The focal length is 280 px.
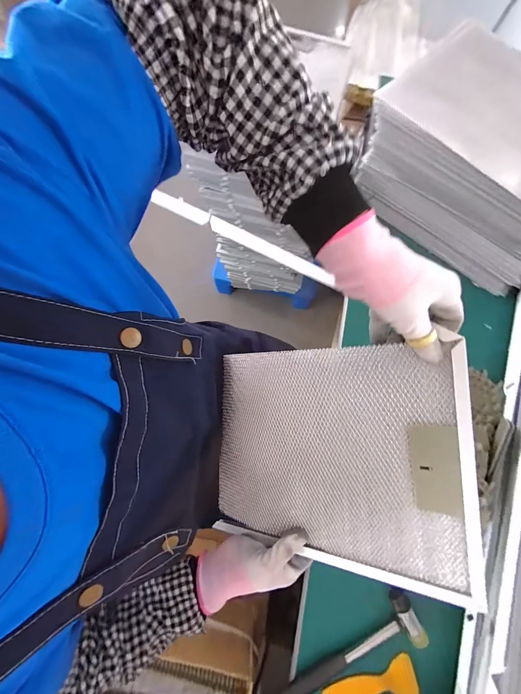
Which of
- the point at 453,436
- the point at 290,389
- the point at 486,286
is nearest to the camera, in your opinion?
the point at 453,436

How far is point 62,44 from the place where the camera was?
0.15 metres

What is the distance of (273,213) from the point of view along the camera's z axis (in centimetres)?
23.0

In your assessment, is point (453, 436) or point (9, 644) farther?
point (453, 436)

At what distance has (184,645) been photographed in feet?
1.56

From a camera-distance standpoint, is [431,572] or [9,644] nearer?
[9,644]

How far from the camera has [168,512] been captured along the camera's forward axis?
10.18 inches

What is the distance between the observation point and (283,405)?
36.5cm

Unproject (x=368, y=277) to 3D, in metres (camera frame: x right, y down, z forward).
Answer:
(0.086, -0.055, 0.218)

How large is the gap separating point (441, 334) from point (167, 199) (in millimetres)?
418

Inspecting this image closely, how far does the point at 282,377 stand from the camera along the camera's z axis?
36.4cm

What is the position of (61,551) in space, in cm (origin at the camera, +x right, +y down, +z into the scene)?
(-13.1, 13.4, 18.1)

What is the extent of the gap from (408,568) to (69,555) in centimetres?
32.2

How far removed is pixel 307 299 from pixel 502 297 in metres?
0.77

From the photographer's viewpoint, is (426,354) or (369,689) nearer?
(426,354)

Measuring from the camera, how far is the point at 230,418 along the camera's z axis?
17.52 inches

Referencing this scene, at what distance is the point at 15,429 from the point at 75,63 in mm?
207

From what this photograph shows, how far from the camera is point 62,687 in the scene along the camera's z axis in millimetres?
285

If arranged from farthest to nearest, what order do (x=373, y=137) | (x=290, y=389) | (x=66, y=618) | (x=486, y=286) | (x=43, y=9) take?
(x=486, y=286) > (x=373, y=137) > (x=290, y=389) > (x=66, y=618) > (x=43, y=9)

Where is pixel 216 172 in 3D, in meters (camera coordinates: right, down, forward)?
(-0.088, -0.349, 0.552)

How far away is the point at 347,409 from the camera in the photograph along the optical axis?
314 mm

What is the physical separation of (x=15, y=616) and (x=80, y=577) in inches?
1.64
